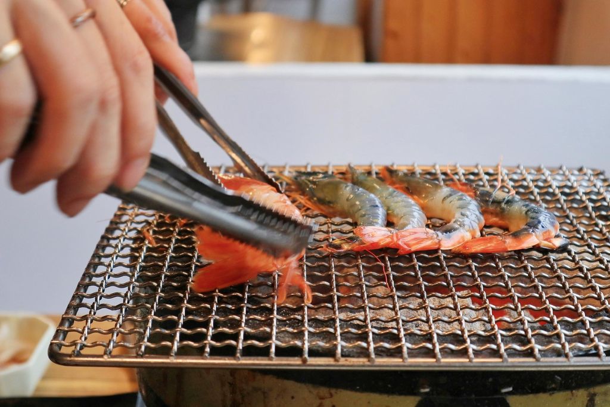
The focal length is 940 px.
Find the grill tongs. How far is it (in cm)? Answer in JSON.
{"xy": [209, 188], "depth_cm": 46.7}
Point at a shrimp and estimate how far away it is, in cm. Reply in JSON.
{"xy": [245, 254], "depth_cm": 53.0}
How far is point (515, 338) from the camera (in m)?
0.51
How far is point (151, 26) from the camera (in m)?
0.53
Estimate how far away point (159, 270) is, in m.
0.56
